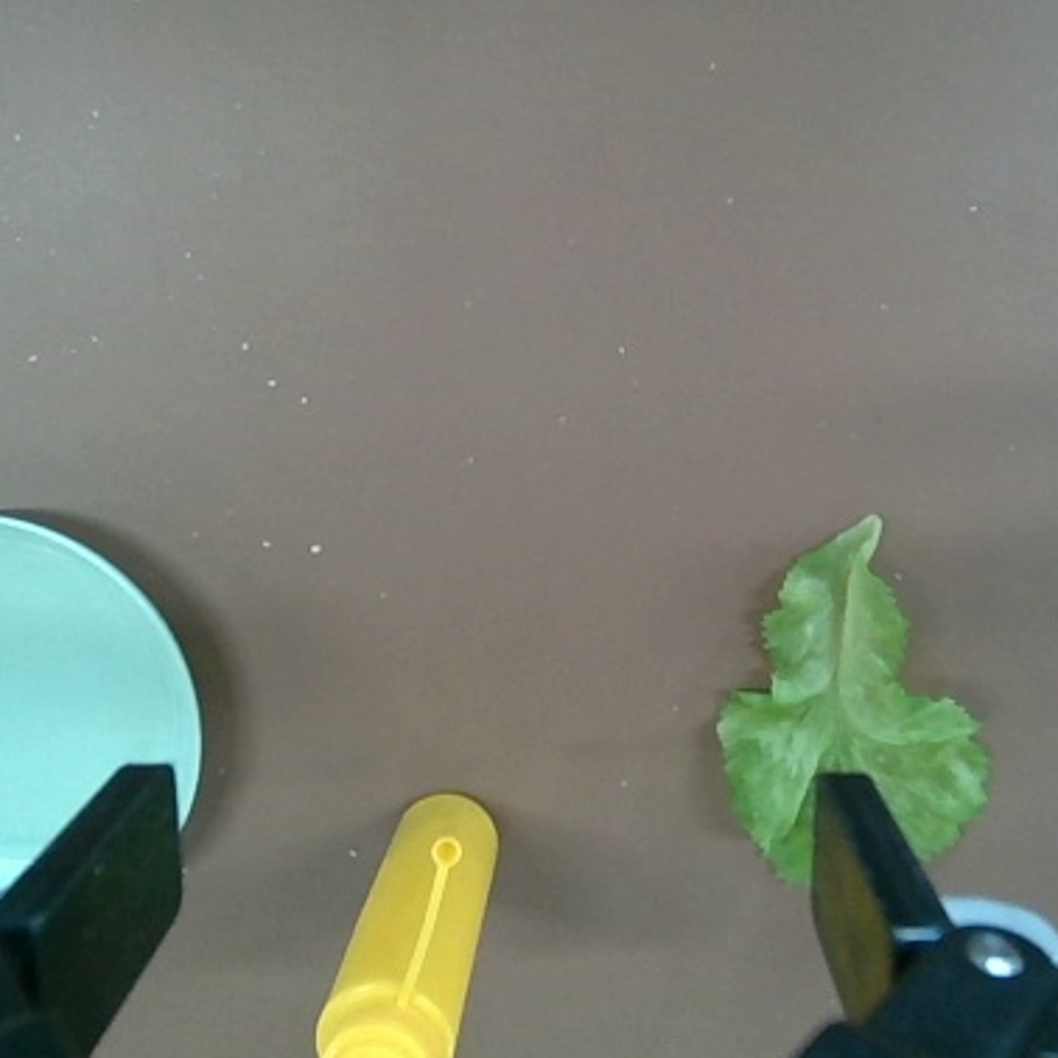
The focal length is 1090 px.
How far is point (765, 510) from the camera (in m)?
0.478
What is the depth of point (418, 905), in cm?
40.9
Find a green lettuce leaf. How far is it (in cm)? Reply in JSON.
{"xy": [835, 712], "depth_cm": 47.8}
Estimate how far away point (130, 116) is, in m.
0.465
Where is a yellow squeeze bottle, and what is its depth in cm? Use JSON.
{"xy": [393, 1006], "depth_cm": 36.2}
